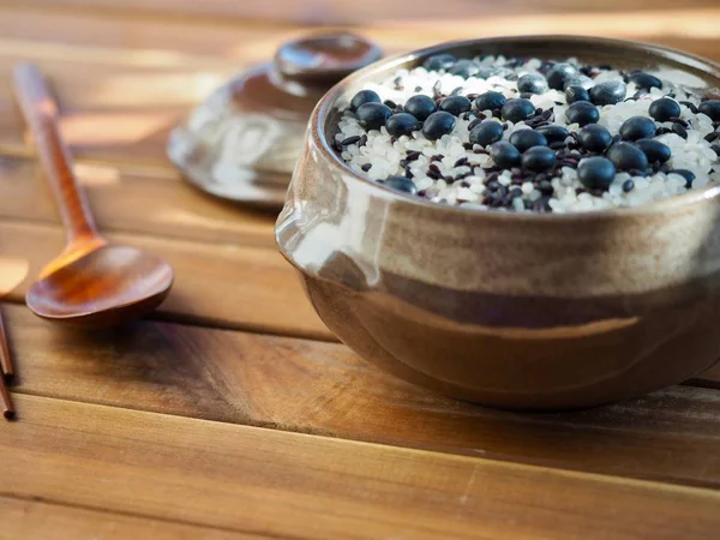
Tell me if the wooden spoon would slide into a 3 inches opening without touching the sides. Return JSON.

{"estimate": true}

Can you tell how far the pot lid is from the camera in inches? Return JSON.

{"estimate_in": 24.2}

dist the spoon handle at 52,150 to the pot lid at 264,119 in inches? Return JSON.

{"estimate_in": 3.7}

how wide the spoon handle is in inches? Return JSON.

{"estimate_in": 0.5}

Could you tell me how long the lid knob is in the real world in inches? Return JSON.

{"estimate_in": 1.7}

